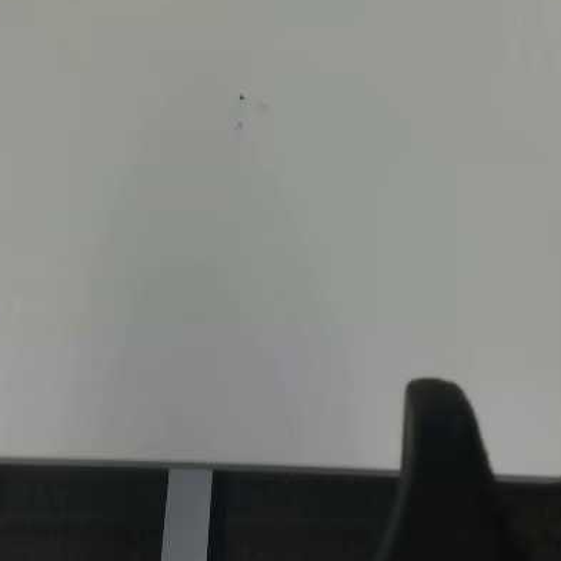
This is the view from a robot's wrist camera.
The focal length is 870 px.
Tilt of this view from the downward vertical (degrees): 23
